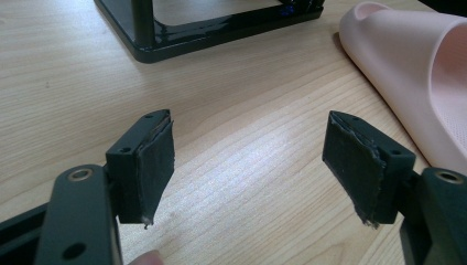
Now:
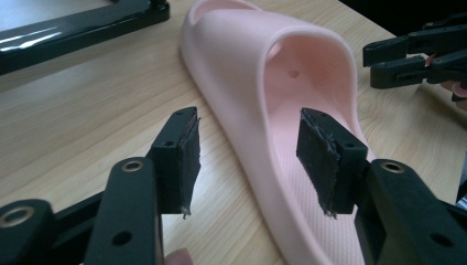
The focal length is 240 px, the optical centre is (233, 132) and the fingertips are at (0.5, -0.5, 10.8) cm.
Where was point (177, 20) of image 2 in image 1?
[328, 18]
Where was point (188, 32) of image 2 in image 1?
[354, 25]
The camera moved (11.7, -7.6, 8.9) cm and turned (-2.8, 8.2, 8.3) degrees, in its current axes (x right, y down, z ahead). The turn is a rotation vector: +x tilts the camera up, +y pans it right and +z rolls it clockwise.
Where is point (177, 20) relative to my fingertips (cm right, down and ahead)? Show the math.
Match in image 1: (328, 18)
Lens distortion: small
With the camera's turn undone = (328, 18) rotated by (2.8, -8.2, -8.3) degrees = (274, -2)
Parallax in x = 274 - 177 = 97 px
Pixels from centre = 274 - 233 = 41 px
Depth = (focal length * move right - pixels from centre * move ahead) / parallax = (240 * 11.7 - 41 * 8.9) / 97 = (2808 - 364.9) / 97 = 2443.1 / 97 = 25.2 cm
Right of the camera = (x - centre x) * depth / focal length = (177 - 233) * 25.2 / 240 = -5.9 cm
Down from the camera = (y - centre y) * depth / focal length = (20 - 132) * 25.2 / 240 = -11.8 cm
From the fingertips = (right, down, depth) - fingertips = (-5.9, -11.8, 25.2) - (0.5, -0.5, 10.8) = (-6.4, -11.3, 14.4) cm
If I closed now, would that point be between the fingertips? no
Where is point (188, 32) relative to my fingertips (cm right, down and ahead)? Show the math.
Match in image 1: (354, 25)
Lens distortion: small
With the camera's turn undone = (354, 25) rotated by (2.8, -8.2, -8.3) degrees = (299, 3)
Parallax in x = 299 - 188 = 111 px
Pixels from centre = 299 - 233 = 66 px
Depth = (focal length * move right - pixels from centre * move ahead) / parallax = (240 * 11.7 - 66 * 8.9) / 111 = (2808 - 587.4) / 111 = 2220.6 / 111 = 20.0 cm
Right of the camera = (x - centre x) * depth / focal length = (188 - 233) * 20.0 / 240 = -3.8 cm
Down from the camera = (y - centre y) * depth / focal length = (32 - 132) * 20.0 / 240 = -8.3 cm
From the fingertips = (right, down, depth) - fingertips = (-3.8, -8.3, 20.0) - (0.5, -0.5, 10.8) = (-4.3, -7.8, 9.2) cm
If I closed now, would that point be between the fingertips? no
